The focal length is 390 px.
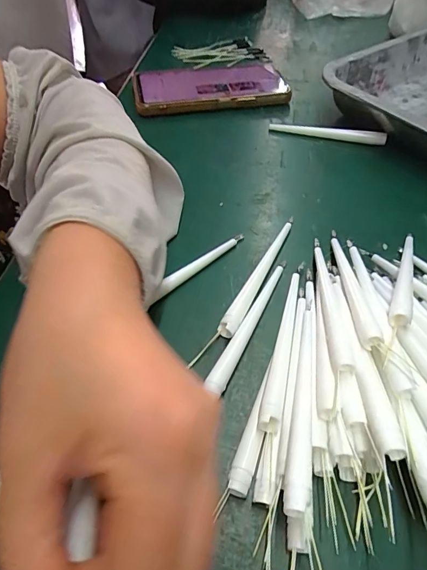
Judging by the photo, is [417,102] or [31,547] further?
[417,102]

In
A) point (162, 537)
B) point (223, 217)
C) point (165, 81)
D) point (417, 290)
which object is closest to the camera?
point (162, 537)

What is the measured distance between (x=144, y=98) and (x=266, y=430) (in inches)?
14.26

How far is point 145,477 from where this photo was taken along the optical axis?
107mm

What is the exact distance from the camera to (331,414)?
0.595ft

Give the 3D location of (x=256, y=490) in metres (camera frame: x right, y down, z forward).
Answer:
(0.020, 0.096, 0.177)

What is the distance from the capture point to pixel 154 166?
0.274 meters

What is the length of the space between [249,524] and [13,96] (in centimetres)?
28.7

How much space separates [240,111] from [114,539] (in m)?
0.412

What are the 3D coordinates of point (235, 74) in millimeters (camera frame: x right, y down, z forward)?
(26, -242, 457)

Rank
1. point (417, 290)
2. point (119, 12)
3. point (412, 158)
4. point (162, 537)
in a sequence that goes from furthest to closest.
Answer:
point (119, 12) → point (412, 158) → point (417, 290) → point (162, 537)

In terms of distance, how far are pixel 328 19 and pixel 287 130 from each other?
0.332 metres

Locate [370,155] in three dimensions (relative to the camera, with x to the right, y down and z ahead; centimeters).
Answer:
(15.5, -12.7, 38.2)

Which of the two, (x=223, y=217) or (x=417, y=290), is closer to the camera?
(x=417, y=290)

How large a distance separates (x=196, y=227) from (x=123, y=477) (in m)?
0.229

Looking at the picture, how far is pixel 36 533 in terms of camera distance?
117 millimetres

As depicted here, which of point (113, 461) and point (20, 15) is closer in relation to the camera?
point (113, 461)

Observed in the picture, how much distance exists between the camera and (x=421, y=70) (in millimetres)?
477

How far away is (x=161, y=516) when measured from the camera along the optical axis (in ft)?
0.350

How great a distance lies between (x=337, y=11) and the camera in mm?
630

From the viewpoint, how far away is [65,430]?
119mm

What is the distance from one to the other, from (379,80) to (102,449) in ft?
1.624

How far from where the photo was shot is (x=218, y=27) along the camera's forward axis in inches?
23.34
